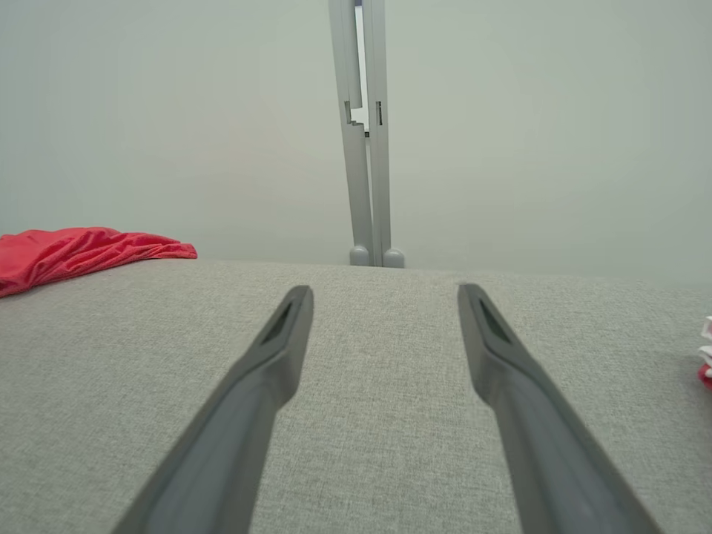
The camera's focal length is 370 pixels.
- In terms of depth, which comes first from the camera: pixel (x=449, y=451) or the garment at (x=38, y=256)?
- Pixel (x=449, y=451).
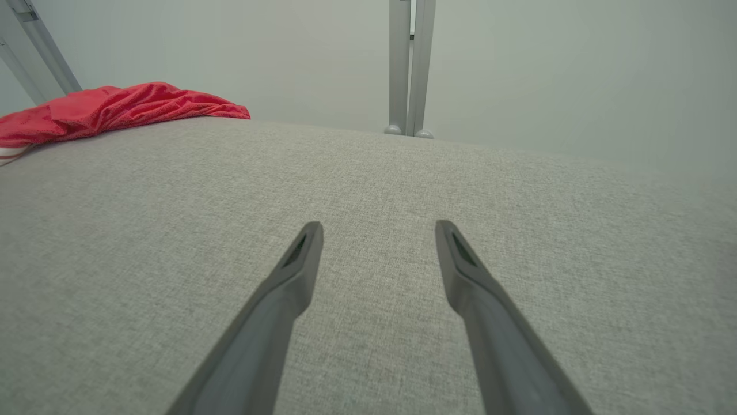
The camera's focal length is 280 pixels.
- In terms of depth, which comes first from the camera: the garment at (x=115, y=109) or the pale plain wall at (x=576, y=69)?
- The garment.
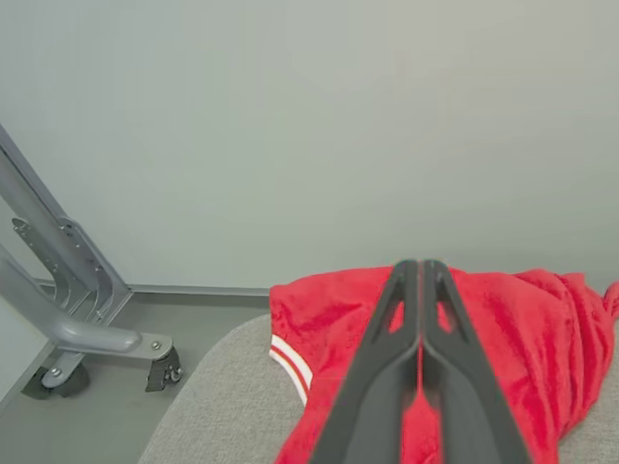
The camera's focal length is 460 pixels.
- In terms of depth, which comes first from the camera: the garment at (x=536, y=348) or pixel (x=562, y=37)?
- The garment at (x=536, y=348).
